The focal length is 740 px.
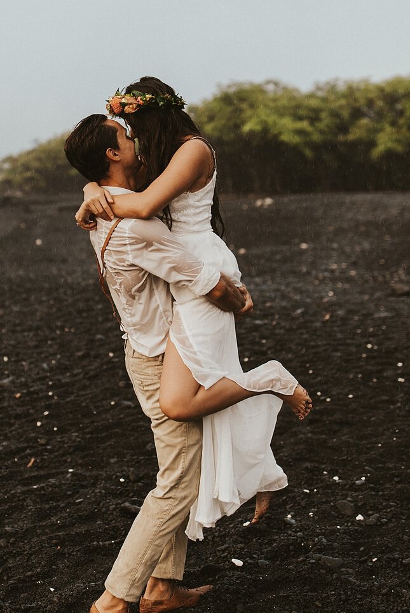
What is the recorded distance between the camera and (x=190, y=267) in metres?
3.04

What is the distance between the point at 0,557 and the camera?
4.20 metres

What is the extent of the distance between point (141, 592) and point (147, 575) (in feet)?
0.32

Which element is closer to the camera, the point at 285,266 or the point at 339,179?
the point at 285,266

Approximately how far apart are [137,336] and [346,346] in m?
5.10

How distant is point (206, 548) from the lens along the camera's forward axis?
4283 millimetres

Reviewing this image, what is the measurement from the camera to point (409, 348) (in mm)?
7902

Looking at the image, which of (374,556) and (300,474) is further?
(300,474)

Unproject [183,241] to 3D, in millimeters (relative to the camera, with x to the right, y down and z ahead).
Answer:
(-94, -278, 3166)

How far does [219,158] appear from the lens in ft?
99.9

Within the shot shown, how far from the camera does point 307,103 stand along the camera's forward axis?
31.5 m

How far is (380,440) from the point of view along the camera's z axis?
18.6 feet

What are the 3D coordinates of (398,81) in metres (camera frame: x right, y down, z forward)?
(7.67, -8.94, 29.66)

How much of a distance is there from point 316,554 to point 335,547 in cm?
13

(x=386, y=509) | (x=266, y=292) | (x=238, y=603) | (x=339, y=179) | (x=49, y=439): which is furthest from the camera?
(x=339, y=179)

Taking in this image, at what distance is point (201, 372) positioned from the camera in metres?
3.08

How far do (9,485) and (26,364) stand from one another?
2865mm

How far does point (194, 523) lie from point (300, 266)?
9.62 meters

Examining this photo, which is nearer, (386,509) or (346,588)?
(346,588)

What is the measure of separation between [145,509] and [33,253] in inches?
572

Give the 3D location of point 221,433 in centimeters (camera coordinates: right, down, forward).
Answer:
(7, 56, 325)

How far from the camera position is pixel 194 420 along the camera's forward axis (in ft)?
10.4

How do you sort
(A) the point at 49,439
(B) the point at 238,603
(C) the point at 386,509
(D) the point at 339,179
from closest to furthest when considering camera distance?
(B) the point at 238,603, (C) the point at 386,509, (A) the point at 49,439, (D) the point at 339,179
